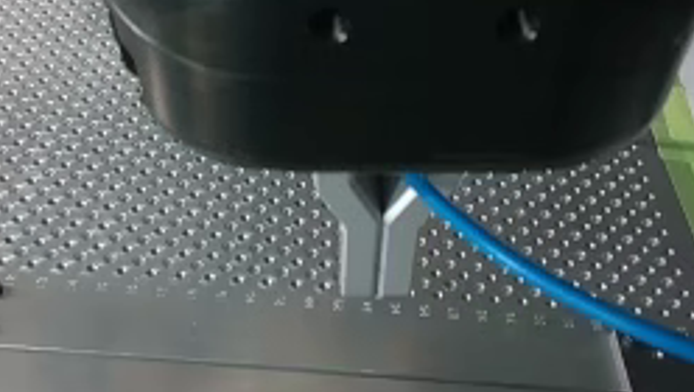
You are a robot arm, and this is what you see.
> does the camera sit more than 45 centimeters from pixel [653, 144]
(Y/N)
Y.
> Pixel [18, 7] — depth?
78.3 centimeters.
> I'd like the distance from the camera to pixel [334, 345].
55.0 centimeters.
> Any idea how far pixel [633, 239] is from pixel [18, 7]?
57.4 centimeters.
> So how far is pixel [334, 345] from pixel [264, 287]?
6.7 centimeters.
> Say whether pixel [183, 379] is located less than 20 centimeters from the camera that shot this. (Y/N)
N.
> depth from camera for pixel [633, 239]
65.7 centimeters.
